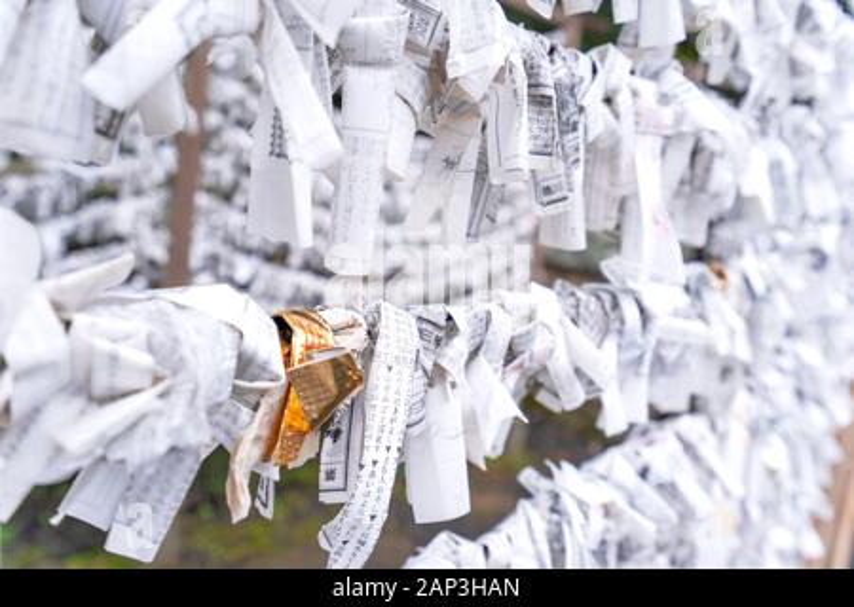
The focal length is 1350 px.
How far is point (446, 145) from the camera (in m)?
0.628
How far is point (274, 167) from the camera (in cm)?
51.9
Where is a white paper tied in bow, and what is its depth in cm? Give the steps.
Position in the image: (376, 439)
Opposite edges: (348, 568), (403, 312)
Span in pixels = √((403 − 348)² + (568 − 312)²) = 262 px
Real span ≈ 10.9 cm
Distance from the camera = focal length × real span / span in pixels = 1350 × 10.9 / 262 = 56.2 cm
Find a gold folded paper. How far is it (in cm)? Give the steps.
Position in the image: (308, 380)
Opposite edges: (289, 463), (319, 315)
Span in pixels = √((319 − 289)² + (463 − 315)²) = 151 px
Real span ≈ 6.0 cm
Distance from the camera = focal length × real span / span in pixels = 1350 × 6.0 / 151 = 53.6 cm
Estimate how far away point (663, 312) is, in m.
0.798
